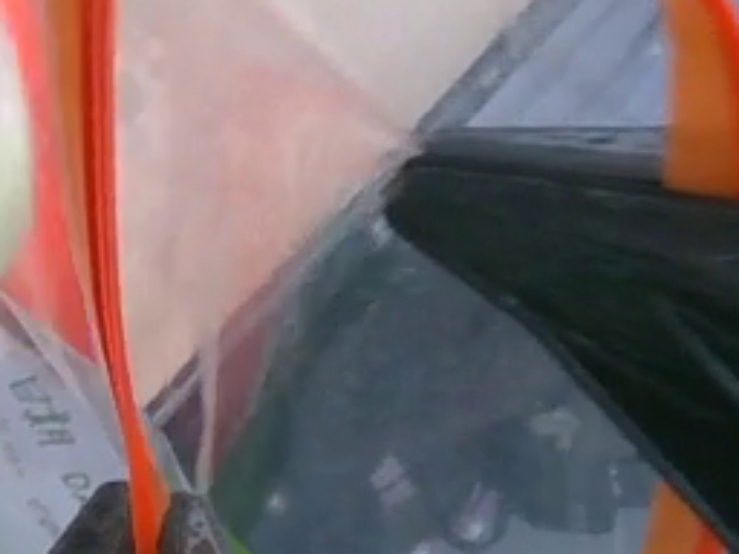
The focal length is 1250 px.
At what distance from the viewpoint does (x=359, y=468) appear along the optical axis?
0.532 m

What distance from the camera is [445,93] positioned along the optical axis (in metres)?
0.577

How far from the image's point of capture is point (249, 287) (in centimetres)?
49.0

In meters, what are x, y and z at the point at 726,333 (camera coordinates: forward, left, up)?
(0.163, -0.044, -0.007)

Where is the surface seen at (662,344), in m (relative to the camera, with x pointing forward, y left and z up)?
(0.171, -0.038, -0.009)

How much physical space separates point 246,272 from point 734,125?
347 mm

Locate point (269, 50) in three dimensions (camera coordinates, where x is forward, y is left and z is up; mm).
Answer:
(491, 40, 89)

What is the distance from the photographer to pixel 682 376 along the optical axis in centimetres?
17.5

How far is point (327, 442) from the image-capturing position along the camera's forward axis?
0.519 metres

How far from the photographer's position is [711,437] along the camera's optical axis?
0.180 meters

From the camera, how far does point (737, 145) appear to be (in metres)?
0.156

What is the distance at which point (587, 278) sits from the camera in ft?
0.548

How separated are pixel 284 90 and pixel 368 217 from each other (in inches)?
2.88

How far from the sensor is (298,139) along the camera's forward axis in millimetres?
506
